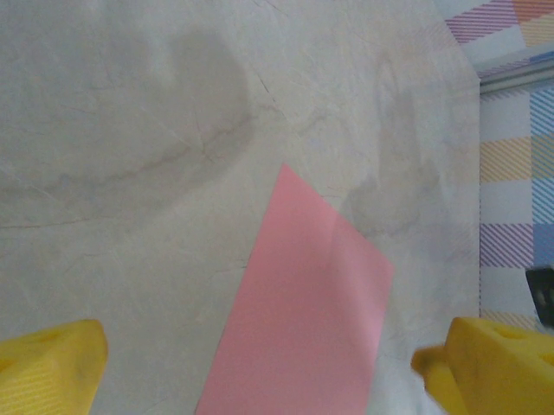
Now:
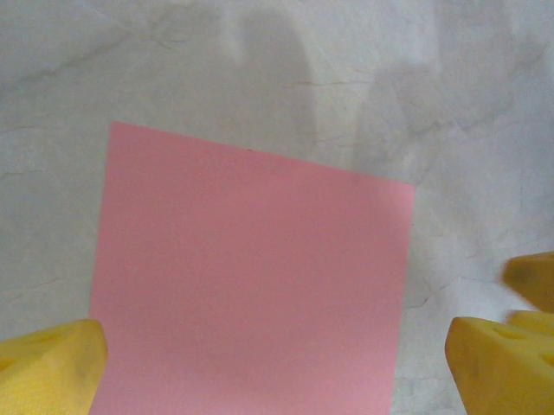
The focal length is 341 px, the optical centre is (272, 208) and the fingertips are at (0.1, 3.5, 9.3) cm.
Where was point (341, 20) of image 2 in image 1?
[322, 150]
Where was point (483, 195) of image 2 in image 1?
[400, 287]
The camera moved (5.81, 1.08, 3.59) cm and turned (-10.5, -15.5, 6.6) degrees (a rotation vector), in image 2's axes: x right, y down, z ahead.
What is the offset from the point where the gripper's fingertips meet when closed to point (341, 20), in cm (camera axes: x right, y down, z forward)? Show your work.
In image 1: (322, 150)
Lens distortion: small
Without the rotation = (322, 150) rotated by (10.5, 15.5, -6.6) degrees = (416, 63)
Shift in x = 416 − 341 = 75 px
Pixels from centre = 416 − 272 = 144 px
Depth = (focal length × move right − pixels from centre × move ahead) / shift = (341 × 5.81 − 144 × 3.59) / 75 = (1981.21 − 516.96) / 75 = 1464.25 / 75 = 19.5 cm
Right of the camera ≈ 4.0 cm
Down from the camera ≈ -10.9 cm
From the fingertips = (right, down, depth) − fingertips = (4.0, -10.9, 19.5) − (0.1, 3.5, 9.3) = (3.9, -14.4, 10.2) cm
Between the fingers? no
